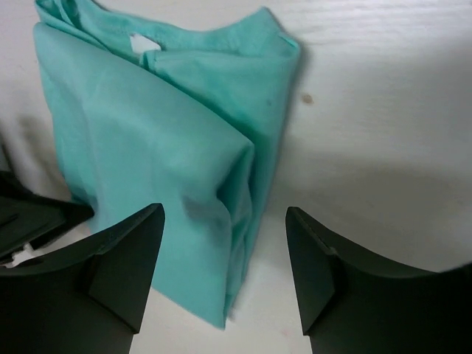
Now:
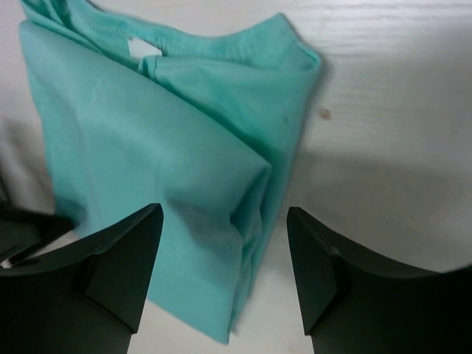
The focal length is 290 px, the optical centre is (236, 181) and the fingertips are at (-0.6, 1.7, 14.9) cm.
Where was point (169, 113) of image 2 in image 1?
[166, 102]
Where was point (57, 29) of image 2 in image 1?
[68, 29]
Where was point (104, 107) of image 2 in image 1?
[107, 96]
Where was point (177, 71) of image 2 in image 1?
[173, 63]
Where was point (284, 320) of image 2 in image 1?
[279, 305]
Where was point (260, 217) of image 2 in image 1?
[250, 198]
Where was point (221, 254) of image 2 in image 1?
[215, 235]
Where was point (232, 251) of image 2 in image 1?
[222, 231]
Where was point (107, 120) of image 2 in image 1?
[110, 109]
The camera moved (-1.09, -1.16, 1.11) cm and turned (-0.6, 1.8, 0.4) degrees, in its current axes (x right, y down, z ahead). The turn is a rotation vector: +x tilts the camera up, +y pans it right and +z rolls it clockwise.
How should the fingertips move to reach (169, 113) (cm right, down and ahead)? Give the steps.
Match in image 1: (166, 102)
Lens distortion: small
Corrected for the turn = (166, 102) rotated by (0.6, -1.8, -0.4) degrees = (155, 99)
Disparity in x = 155 - 169 = -14 px
Pixels from centre = 155 - 236 = -81 px
Depth = (focal length * move right - pixels from centre * move ahead) / disparity = (290 * (-1.09) - (-81) * 1.11) / (-14) = (-316.1 - (-89.91)) / (-14) = -226.19 / (-14) = 16.2 cm
Right of the camera = (x - centre x) * depth / focal length = (169 - 236) * 16.2 / 290 = -3.7 cm
Down from the camera = (y - centre y) * depth / focal length = (113 - 181) * 16.2 / 290 = -3.8 cm
From the fingertips = (right, down, depth) - fingertips = (-3.7, -3.8, 16.2) - (-0.6, 1.7, 14.9) = (-3.1, -5.5, 1.3) cm
Between the fingers? no
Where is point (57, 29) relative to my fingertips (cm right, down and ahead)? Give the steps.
Match in image 1: (68, 29)
Lens distortion: small
Corrected for the turn = (68, 29) rotated by (0.6, -1.8, -0.4) degrees = (54, 23)
Disparity in y = 23 - 29 = -6 px, too small to triangulate
Depth by eye ~ 20.6 cm
Right of the camera ~ -12.9 cm
Down from the camera ~ -11.0 cm
From the fingertips = (right, down, depth) - fingertips = (-12.9, -11.0, 20.6) - (-0.6, 1.7, 14.9) = (-12.3, -12.7, 5.7) cm
Between the fingers? no
